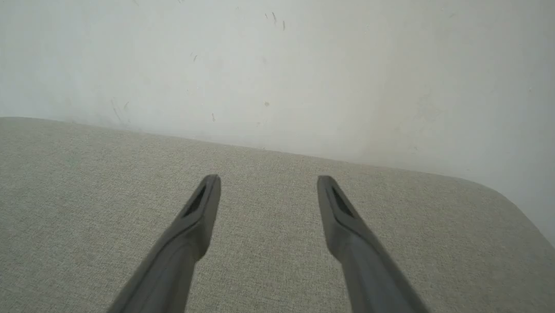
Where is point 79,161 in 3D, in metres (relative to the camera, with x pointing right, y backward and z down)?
(-0.295, -0.366, 0.008)

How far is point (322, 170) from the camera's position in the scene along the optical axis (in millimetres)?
414

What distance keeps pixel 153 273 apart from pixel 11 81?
3.029 feet

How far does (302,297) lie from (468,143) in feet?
1.530

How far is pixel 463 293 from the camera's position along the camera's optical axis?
0.247 metres

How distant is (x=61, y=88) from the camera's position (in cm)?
61.4

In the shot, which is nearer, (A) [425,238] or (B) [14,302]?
(B) [14,302]

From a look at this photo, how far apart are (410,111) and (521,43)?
0.190 m

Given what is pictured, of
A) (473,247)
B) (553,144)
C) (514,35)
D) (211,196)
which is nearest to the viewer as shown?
(211,196)

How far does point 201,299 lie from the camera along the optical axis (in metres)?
0.216

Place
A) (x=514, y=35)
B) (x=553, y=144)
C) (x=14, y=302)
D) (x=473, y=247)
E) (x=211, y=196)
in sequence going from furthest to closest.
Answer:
(x=553, y=144) → (x=514, y=35) → (x=473, y=247) → (x=14, y=302) → (x=211, y=196)

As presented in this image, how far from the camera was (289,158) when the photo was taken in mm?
445

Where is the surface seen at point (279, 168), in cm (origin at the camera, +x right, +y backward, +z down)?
(0.1, -40.2, 1.9)

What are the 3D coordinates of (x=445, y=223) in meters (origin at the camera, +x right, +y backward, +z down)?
(0.214, -0.332, 0.085)

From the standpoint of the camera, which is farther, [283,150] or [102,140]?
[283,150]

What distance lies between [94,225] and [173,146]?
7.68 inches

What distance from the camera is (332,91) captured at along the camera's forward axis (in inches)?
19.46

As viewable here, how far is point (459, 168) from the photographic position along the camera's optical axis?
533mm

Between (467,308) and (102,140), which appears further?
(102,140)

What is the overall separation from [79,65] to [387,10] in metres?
0.665

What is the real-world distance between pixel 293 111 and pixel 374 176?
21.1 cm

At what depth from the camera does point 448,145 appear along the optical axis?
0.510 m

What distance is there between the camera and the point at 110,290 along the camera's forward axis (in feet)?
0.702
